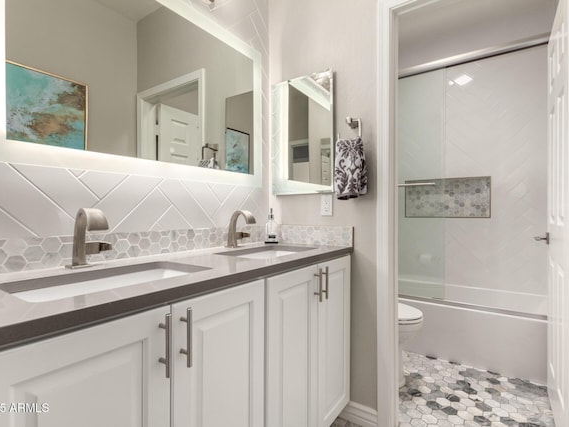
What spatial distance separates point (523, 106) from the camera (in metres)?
2.60

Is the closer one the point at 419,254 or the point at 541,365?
the point at 541,365

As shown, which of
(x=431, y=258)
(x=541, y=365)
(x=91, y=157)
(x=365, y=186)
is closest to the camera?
(x=91, y=157)

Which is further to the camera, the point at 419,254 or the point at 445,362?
the point at 419,254

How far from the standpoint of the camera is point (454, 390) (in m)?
1.90

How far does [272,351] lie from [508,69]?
9.85ft

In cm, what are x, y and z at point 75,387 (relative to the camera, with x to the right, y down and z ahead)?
(-40, 33, 62)

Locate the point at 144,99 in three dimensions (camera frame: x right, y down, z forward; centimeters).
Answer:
(-58, -48, 136)

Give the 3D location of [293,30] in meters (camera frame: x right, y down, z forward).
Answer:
(0.06, -1.10, 1.92)

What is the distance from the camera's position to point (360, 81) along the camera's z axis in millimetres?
1661

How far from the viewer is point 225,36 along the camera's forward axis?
174 centimetres

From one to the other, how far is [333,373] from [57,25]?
1.77 metres

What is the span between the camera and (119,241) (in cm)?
124

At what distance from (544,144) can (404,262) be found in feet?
4.84

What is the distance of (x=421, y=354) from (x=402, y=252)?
2.75 ft

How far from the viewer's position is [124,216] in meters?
1.27

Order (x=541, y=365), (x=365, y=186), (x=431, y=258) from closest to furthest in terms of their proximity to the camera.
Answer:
(x=365, y=186) < (x=541, y=365) < (x=431, y=258)

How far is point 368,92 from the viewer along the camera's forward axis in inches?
64.2

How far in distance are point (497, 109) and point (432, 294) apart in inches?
67.3

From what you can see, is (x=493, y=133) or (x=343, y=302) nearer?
(x=343, y=302)

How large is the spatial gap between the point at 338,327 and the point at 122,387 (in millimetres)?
1065

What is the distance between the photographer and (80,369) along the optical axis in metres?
0.63

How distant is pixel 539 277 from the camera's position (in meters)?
2.54
